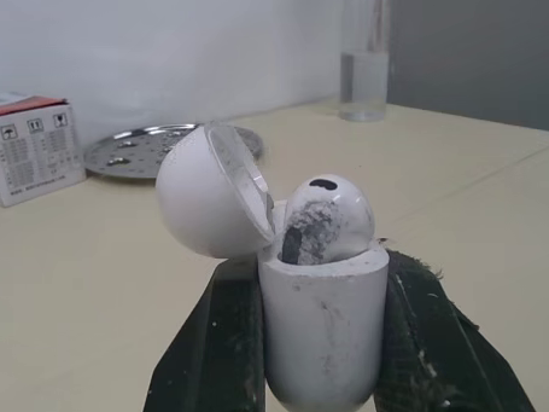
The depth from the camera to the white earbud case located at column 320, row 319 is 7 centimetres.
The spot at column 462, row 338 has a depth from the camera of 6 centimetres.
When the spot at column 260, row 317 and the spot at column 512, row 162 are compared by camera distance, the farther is the spot at column 512, row 162.
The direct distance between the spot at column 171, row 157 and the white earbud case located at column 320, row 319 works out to 3 centimetres.
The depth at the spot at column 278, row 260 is 7 centimetres.
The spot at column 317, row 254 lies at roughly 7 centimetres from the camera.
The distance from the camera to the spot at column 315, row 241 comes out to 7 centimetres.
